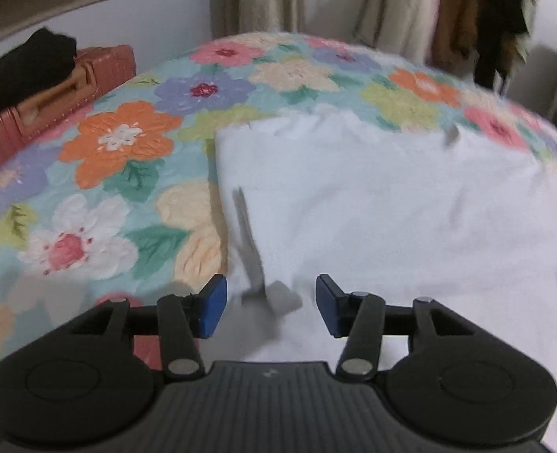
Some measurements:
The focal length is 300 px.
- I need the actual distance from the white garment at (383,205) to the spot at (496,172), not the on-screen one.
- 0.209 m
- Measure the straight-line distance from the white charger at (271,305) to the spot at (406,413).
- white charger not visible
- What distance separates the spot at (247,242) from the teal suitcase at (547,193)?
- no teal suitcase visible
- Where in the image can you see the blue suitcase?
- not found
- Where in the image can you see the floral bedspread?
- (114,189)
